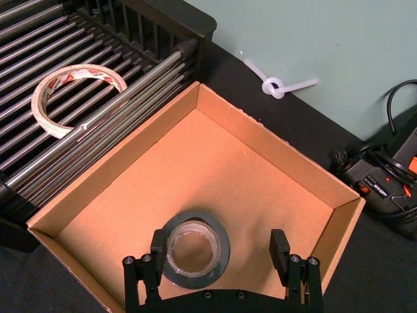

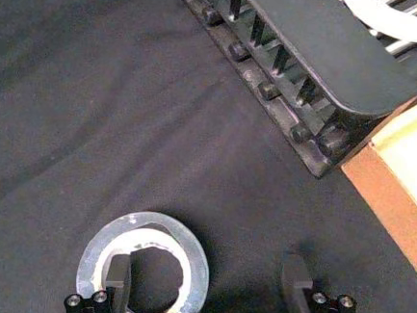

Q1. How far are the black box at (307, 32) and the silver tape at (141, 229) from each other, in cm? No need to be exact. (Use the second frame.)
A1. 11 cm.

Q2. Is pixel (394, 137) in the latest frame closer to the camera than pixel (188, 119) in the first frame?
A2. Yep.

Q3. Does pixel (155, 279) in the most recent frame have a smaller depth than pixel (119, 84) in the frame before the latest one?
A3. Yep.

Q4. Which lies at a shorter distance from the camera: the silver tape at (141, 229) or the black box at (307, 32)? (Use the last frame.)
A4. The black box.

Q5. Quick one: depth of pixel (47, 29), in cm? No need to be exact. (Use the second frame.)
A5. 25 cm.

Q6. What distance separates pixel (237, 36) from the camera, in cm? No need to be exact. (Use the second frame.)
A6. 23 cm.

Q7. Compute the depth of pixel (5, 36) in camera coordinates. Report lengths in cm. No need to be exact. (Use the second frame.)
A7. 24 cm.

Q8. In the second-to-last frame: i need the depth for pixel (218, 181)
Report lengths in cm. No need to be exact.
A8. 26 cm.

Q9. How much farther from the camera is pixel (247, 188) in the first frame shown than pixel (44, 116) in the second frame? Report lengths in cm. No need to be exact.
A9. 4 cm.

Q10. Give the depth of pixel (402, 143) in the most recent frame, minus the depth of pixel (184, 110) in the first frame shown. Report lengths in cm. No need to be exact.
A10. -6 cm.

